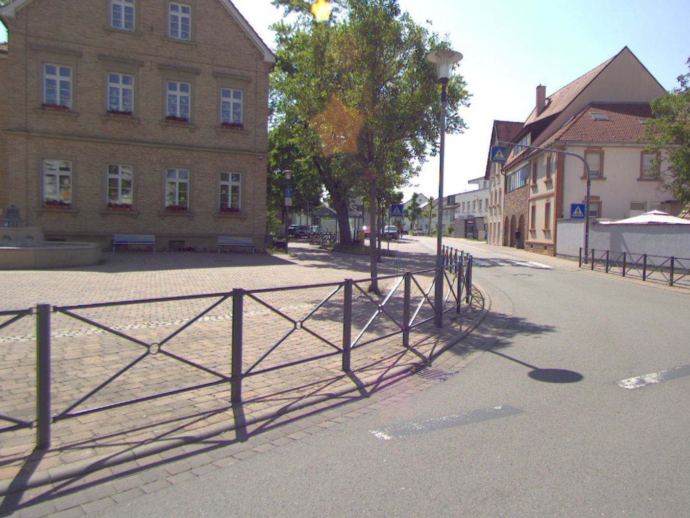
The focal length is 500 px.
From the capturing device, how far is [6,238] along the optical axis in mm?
17097

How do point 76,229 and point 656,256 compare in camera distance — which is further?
point 76,229

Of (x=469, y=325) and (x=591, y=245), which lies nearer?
(x=469, y=325)

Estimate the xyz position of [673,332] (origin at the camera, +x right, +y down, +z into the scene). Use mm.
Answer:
(5231, 1123, 7653)

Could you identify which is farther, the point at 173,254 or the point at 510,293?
the point at 173,254

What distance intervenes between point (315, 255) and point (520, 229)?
25.7 m

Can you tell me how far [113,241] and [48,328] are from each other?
714 inches

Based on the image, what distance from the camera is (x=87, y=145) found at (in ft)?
78.2

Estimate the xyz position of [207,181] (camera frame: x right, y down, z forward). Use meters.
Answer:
(-6.83, -3.75, 25.79)

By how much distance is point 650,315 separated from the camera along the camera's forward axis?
925 cm

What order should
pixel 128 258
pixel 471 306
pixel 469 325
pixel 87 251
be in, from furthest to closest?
pixel 128 258 > pixel 87 251 > pixel 471 306 > pixel 469 325

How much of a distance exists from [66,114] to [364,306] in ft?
65.6

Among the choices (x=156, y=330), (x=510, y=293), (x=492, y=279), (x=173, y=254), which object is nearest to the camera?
(x=156, y=330)

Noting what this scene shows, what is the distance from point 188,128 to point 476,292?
18.2m

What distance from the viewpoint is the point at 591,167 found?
31.4 metres

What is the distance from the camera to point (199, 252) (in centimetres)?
2197

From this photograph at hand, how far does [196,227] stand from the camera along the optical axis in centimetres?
2577

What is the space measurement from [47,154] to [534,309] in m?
22.3

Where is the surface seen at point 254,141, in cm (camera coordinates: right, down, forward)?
(-466, -587, 2639)

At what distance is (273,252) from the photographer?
23.8 m

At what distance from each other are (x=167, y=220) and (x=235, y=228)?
321 centimetres

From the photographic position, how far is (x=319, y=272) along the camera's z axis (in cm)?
1574

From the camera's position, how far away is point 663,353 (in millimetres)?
6409
